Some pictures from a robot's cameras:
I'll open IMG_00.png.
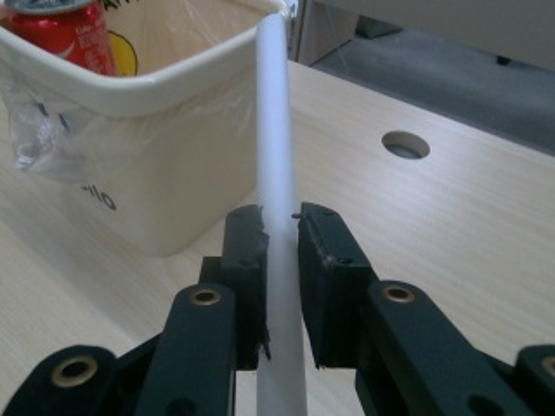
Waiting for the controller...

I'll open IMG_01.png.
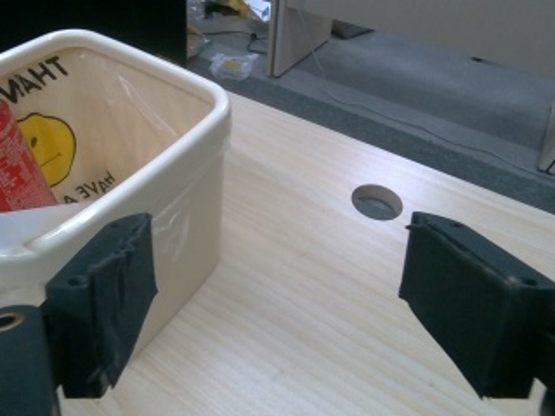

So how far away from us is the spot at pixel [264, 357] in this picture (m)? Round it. Roughly 0.26 m
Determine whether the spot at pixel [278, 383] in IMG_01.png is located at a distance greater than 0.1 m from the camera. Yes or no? Yes
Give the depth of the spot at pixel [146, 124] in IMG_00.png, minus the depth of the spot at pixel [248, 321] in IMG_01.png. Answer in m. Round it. -0.10 m
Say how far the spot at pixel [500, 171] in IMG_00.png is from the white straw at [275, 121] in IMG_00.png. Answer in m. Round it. Roughly 0.36 m
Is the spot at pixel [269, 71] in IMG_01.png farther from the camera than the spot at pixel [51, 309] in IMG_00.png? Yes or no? Yes
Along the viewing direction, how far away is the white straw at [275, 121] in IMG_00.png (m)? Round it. Roughly 0.12 m
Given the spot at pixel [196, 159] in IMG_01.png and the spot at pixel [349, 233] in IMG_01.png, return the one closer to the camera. The spot at pixel [196, 159] in IMG_01.png
